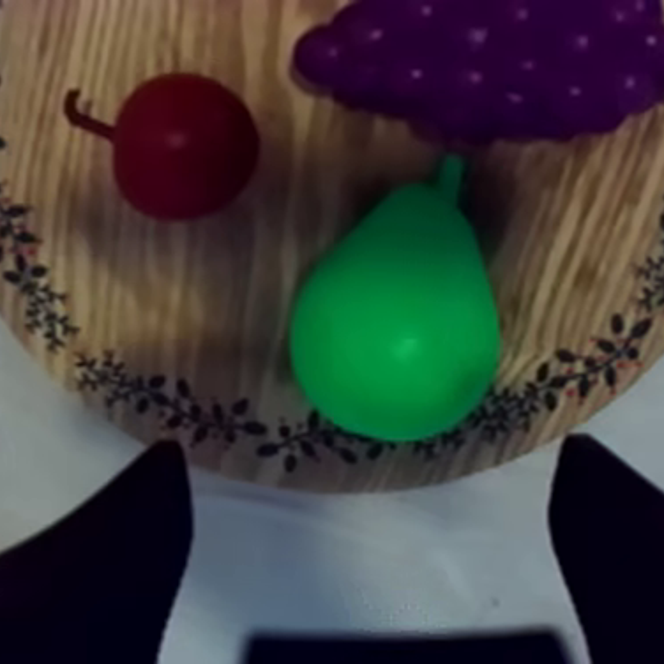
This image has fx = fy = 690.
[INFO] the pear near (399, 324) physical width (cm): 6.8
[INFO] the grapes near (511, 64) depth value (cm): 19.1
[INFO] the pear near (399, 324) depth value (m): 0.206
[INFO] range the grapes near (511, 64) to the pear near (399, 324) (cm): 8.7
